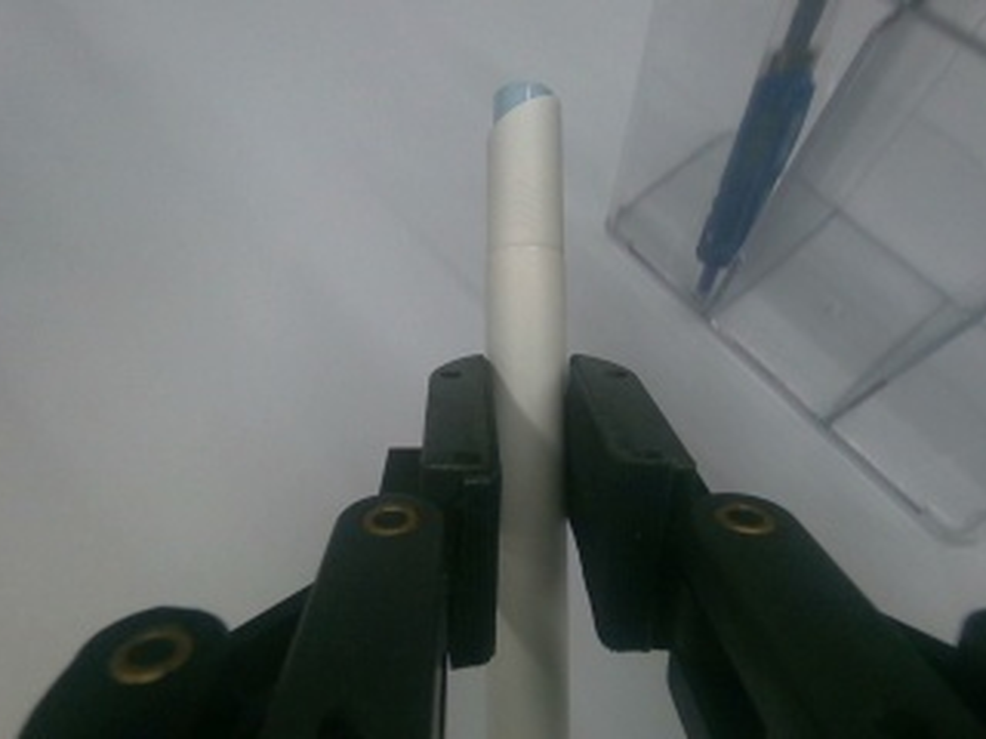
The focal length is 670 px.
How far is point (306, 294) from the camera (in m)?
0.20
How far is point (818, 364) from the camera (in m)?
0.17
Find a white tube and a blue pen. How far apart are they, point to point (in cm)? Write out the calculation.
White tube: pixel (525, 210), depth ≈ 8.8 cm
Blue pen: pixel (784, 84), depth ≈ 12.0 cm
Difference in the image plane ≈ 5.8 cm
Depth difference = 12.0 - 8.8 = 3.2 cm
Straight-line distance = √(difference in the image plane² + depth difference²) = √(5.8² + 3.2²) = 6.6 cm
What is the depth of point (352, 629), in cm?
5.3
